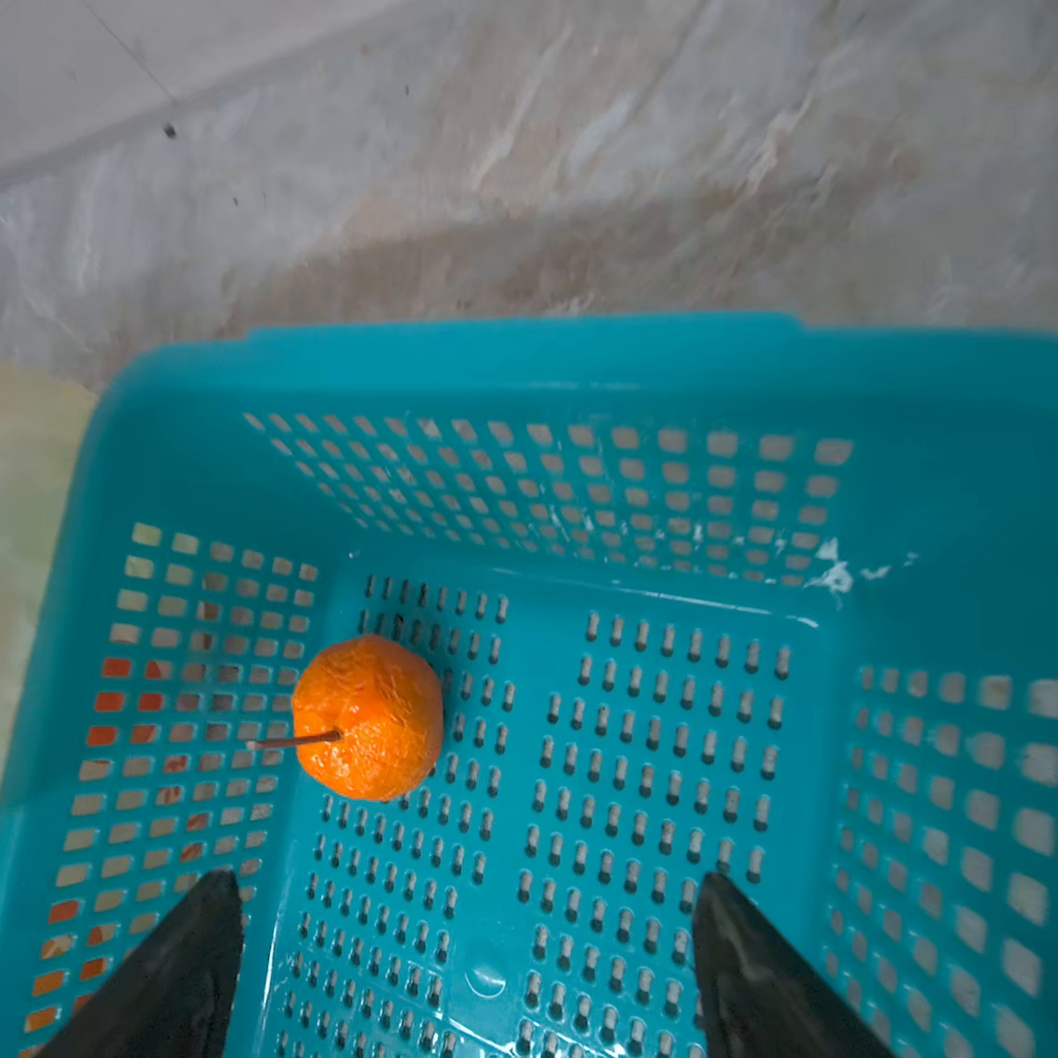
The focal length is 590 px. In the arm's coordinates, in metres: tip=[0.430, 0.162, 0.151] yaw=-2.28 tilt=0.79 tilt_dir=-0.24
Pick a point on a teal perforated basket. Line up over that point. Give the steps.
Teal perforated basket: pixel (830, 600)
Going straight down, the gripper lands at: (616, 794)
Offset right in the image ≈ 0.071 m
Offset up in the image ≈ 0.057 m
Image right, in the arm's axes = (cos(yaw), sin(yaw)) = (cos(-2.28), sin(-2.28)) = (-0.651, -0.759)
Image up, in the arm's axes = (-sin(yaw), cos(yaw)) = (0.759, -0.651)
Move = offset right · image right + offset up · image up = 0.071 · (-0.651, -0.759) + 0.057 · (0.759, -0.651) = (-0.003, -0.091) m
Goal = tip + move = (0.430, 0.162) + (-0.003, -0.091) = (0.427, 0.071) m
Length of the move = √((-0.003)² + (-0.091)²) = 0.091 m
Lined up before moving (within 0.02 m)? 0.091 ≥ 0.02, so no
